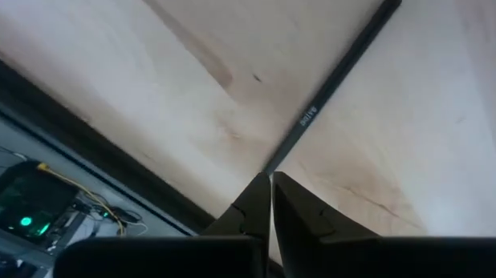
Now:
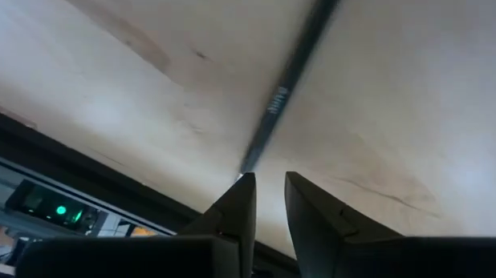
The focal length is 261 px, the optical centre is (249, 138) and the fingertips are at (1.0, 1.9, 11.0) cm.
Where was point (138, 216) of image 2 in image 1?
[171, 217]
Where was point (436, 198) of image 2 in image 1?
[414, 208]
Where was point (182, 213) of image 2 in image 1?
[199, 215]
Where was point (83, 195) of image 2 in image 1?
[129, 191]
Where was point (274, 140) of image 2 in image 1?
[295, 148]
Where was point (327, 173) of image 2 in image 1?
[331, 180]
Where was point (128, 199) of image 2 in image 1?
[160, 197]
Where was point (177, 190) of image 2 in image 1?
[198, 191]
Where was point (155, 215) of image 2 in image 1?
[182, 216]
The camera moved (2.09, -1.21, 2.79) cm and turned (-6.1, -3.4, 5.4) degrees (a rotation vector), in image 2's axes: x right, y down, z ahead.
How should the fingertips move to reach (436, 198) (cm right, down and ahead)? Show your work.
In image 1: (414, 208)
Lens distortion: small
With the camera's turn undone = (414, 208) rotated by (6.1, 3.4, -5.4) degrees = (438, 164)
Shift in y = 164 - 198 = -34 px
Pixels from centre = 164 - 138 = 26 px
Depth = (focal length × move down - pixels from centre × move ahead) / shift = (261 × (-1.21) - 26 × 2.79) / (-34) = (-315.81 - 72.54) / (-34) = -388.35 / (-34) = 11.4 cm
Right of the camera = (x - centre x) × depth / focal length = (436 - 249) × 11.4 / 261 = 8.2 cm
Down from the camera = (y - centre y) × depth / focal length = (198 - 138) × 11.4 / 261 = 2.6 cm
From the fingertips = (right, down, depth) - fingertips = (8.2, 2.6, 11.4) - (1.0, 1.9, 11.0) = (7.2, 0.7, 0.4) cm
Would closing now pinch that exact spot? no
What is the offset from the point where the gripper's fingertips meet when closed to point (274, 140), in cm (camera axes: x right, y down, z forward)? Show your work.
In image 1: (295, 148)
Lens distortion: small
With the camera's turn undone = (295, 148) rotated by (6.1, 3.4, -5.4) degrees = (311, 115)
Shift in x = 311 - 274 = 37 px
Pixels from centre = 311 - 249 = 62 px
Depth = (focal length × move right - pixels from centre × move ahead) / shift = (261 × 2.09 - 62 × 2.79) / 37 = (545.49 - 172.98) / 37 = 372.51 / 37 = 10.1 cm
Right of the camera = (x - centre x) × depth / focal length = (274 - 249) × 10.1 / 261 = 1.0 cm
Down from the camera = (y - centre y) × depth / focal length = (140 - 138) × 10.1 / 261 = 0.1 cm
From the fingertips = (right, down, depth) - fingertips = (1.0, 0.1, 10.1) - (1.0, 1.9, 11.0) = (0.0, -1.8, -0.9) cm
Would closing now pinch that exact spot? no
